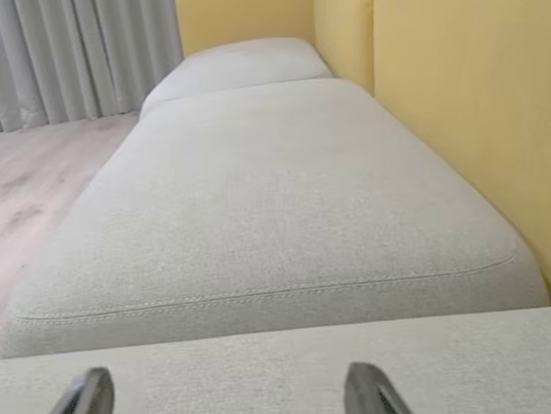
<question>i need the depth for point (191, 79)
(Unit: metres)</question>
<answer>1.87</answer>
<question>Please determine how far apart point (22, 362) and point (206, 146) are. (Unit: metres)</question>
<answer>0.57</answer>
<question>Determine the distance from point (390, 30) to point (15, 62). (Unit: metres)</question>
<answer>2.80</answer>
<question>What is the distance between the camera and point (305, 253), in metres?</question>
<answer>0.56</answer>
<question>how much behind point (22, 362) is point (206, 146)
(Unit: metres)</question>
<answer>0.53</answer>
